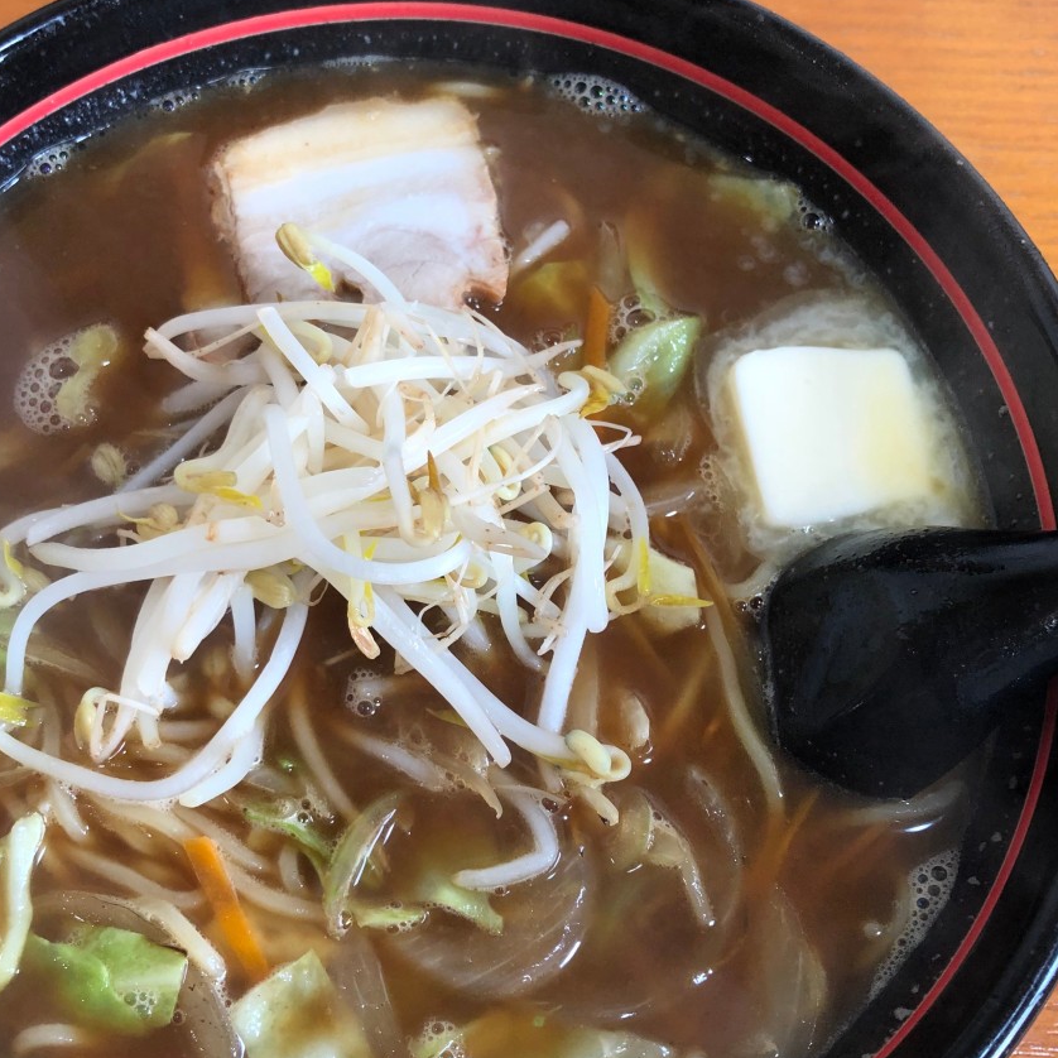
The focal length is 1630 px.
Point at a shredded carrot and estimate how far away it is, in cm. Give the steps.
Position in the image: (226, 908)
Edge pixels: (195, 838), (260, 981)
Size in pixels = √((260 - 195)² + (981 - 838)²) = 157 px
Physical size ≈ 2.3 cm
Distance = focal length · physical size / size in pixels = 1630 · 2.3 / 157 = 23.9 cm
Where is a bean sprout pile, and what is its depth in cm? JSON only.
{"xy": [338, 511], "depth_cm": 23.6}
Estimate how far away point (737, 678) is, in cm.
25.4
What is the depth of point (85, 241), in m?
0.272
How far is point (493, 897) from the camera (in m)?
0.242
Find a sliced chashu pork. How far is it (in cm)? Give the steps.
Position in the image: (368, 198)
Edge pixels: (215, 186), (496, 211)
Size in pixels = √((496 - 215)² + (211 - 186)²) = 282 px
Physical size ≈ 4.7 cm
Distance = focal length · physical size / size in pixels = 1630 · 4.7 / 282 = 27.2 cm
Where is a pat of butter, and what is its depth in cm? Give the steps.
Position in the image: (831, 431)
Edge pixels: (727, 392), (932, 472)
Size in pixels = √((932 - 727)² + (472 - 392)²) = 220 px
Physical size ≈ 3.5 cm
Distance = focal length · physical size / size in pixels = 1630 · 3.5 / 220 = 25.9 cm
